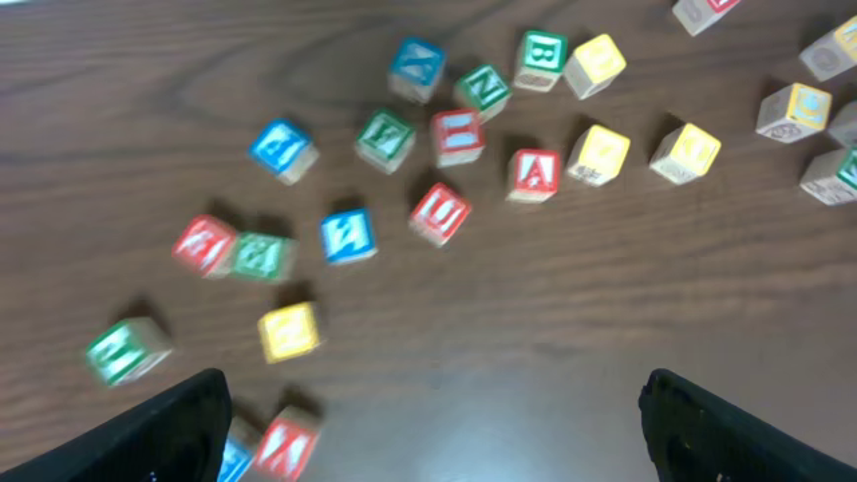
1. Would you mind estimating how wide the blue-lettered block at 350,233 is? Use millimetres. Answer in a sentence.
The blue-lettered block at 350,233 has a width of 33 mm.
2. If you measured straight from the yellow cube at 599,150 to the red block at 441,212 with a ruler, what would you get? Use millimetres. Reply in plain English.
Straight-line distance, the yellow cube to the red block at 441,212: 121 mm.
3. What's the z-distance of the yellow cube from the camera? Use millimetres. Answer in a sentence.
The camera's distance to the yellow cube comes out to 308 mm.
